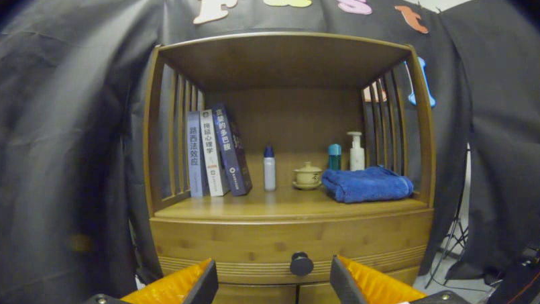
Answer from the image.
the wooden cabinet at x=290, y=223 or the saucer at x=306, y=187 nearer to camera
The wooden cabinet is closer to the camera.
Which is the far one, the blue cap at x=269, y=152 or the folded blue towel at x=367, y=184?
The blue cap is the farther one.
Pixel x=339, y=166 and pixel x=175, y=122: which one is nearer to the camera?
Pixel x=175, y=122, I think.
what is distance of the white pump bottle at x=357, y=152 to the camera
Close to 61.0cm.
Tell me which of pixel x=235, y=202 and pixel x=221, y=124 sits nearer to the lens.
Pixel x=235, y=202, it seems.
